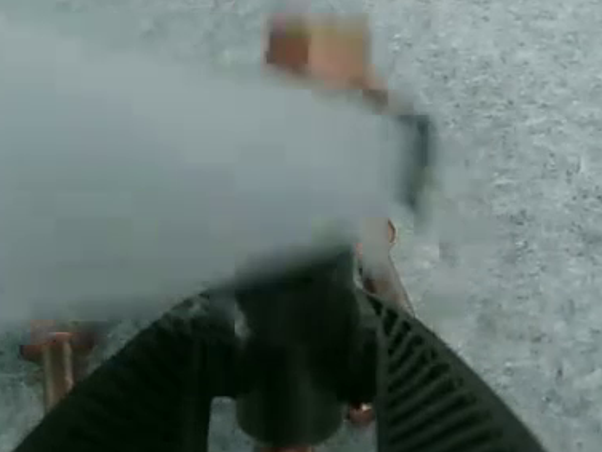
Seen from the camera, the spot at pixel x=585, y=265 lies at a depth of 23.2 cm.
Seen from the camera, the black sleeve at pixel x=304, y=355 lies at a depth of 11.2 cm.
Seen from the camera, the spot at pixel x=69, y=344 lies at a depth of 23.0 cm.
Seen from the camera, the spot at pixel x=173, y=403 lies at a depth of 9.8 cm.
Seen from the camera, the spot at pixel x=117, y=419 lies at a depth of 9.4 cm.
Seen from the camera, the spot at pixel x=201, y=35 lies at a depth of 39.3 cm.
